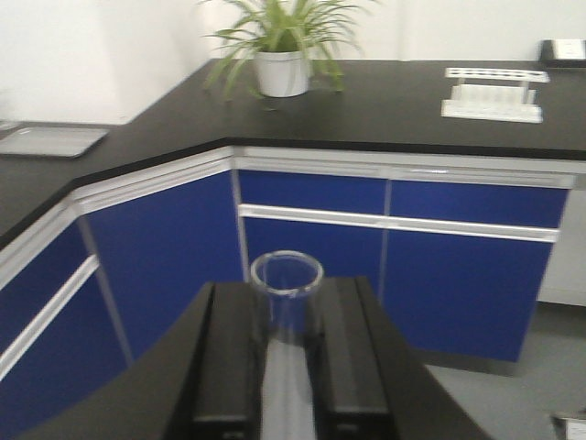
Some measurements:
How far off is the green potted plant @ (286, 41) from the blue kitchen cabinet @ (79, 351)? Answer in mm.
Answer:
918 mm
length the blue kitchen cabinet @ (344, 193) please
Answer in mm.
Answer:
366 mm
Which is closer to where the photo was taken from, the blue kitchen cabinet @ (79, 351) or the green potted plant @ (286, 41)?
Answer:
The blue kitchen cabinet
